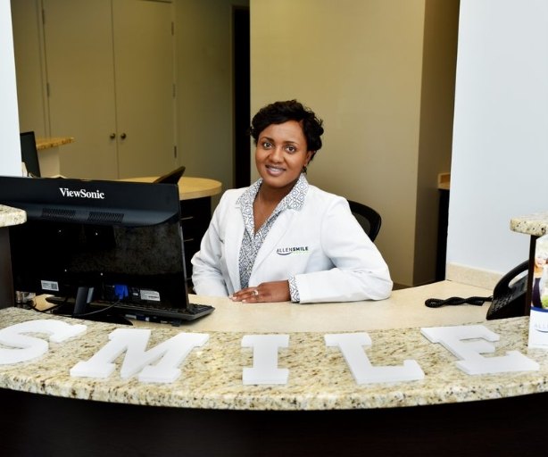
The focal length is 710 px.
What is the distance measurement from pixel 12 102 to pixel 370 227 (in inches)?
63.2

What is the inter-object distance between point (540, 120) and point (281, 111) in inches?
35.7

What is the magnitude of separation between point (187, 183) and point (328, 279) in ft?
8.86

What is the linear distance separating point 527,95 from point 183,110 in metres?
5.46

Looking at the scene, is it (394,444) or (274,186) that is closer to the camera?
(394,444)

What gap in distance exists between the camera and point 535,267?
140 cm

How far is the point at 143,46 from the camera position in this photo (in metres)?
7.00

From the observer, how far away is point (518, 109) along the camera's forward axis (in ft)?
7.88

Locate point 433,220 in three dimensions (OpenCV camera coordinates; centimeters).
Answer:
(108, -5, 482)

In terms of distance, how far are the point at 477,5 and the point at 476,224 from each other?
771mm

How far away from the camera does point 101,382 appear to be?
1203 millimetres

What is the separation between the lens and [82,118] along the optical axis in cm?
665

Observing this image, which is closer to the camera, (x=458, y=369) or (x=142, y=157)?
(x=458, y=369)

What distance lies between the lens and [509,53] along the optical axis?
2.40 meters

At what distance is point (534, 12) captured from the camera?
2322 mm

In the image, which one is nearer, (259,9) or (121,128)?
(259,9)

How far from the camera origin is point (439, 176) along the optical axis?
15.7ft

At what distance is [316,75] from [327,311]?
3198 mm

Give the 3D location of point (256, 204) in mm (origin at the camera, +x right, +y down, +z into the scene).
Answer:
(-65, -89, 2652)

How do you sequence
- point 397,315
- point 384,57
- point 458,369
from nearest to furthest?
point 458,369
point 397,315
point 384,57

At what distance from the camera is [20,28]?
616 cm

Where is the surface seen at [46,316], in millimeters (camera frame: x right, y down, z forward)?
(-508, 197, 1585)

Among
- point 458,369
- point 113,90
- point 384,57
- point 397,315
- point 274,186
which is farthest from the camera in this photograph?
point 113,90
